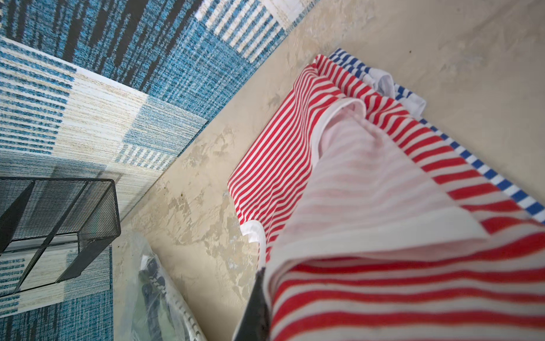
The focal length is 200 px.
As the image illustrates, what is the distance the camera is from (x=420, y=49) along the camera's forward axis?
192 mm

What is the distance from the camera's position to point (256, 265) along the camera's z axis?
28.0 centimetres

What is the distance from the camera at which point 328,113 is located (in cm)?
16.3

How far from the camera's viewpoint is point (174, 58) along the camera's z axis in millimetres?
286

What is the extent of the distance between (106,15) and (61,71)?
101 millimetres

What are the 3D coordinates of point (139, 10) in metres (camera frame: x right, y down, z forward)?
(-0.155, -0.174, 0.230)

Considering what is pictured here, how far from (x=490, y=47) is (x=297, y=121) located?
0.172m

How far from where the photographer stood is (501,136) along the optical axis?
153 millimetres

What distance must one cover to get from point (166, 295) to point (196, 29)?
16.47 inches

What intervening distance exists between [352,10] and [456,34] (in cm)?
11.6

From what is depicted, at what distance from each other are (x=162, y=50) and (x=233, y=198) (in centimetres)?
21.6

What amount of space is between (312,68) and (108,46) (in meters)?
0.258

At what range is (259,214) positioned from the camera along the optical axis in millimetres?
255

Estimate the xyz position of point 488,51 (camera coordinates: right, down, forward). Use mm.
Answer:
(178, -92, 164)

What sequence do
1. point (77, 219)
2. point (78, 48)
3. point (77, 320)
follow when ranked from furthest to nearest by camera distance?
1. point (77, 320)
2. point (77, 219)
3. point (78, 48)

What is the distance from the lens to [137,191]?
21.18 inches

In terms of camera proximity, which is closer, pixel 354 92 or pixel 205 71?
pixel 354 92

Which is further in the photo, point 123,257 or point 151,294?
point 123,257

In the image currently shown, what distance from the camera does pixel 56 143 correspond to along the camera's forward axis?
0.344m

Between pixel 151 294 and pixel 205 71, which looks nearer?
pixel 205 71

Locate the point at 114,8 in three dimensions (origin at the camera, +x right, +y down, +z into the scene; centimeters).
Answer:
(-17.8, -17.0, 22.2)

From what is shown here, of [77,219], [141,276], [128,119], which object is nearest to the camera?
[128,119]

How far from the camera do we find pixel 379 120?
6.53 inches
